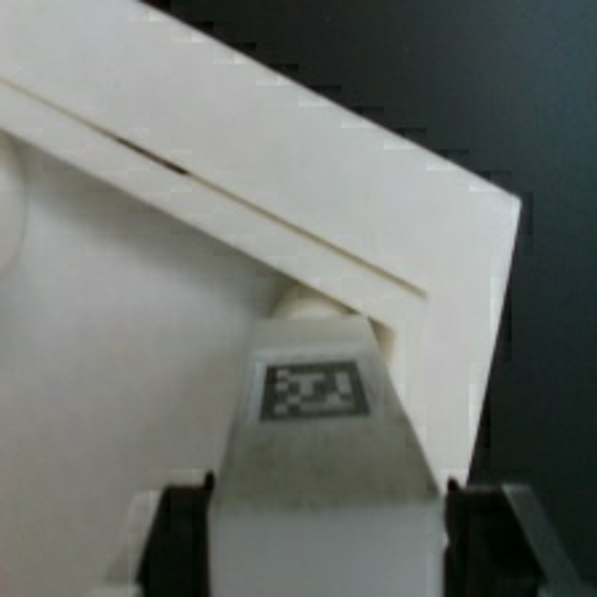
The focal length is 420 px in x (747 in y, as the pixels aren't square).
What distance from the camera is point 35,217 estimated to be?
139mm

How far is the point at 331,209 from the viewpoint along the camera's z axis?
0.113m

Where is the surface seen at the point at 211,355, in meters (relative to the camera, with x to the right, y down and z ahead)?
(-0.031, 0.012, 0.144)

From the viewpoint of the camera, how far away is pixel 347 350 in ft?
0.322

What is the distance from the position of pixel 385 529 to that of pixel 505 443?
0.110 metres

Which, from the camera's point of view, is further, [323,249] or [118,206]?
[118,206]

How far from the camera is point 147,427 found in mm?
146

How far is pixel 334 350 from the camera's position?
0.098 meters

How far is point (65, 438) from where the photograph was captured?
147 mm

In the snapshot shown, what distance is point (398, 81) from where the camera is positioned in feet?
0.448

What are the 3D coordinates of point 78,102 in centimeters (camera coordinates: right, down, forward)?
(-5.8, -2.8, 11.0)

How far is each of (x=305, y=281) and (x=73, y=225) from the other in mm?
80

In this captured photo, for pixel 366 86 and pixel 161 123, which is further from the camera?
pixel 366 86

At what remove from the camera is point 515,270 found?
0.143 meters

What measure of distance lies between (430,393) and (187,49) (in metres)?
0.083

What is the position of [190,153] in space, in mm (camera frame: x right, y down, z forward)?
(-30, -21, 111)

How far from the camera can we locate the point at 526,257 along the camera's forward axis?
14.2 cm

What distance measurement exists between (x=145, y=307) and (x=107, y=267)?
0.046 ft

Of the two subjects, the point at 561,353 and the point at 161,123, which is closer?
the point at 161,123
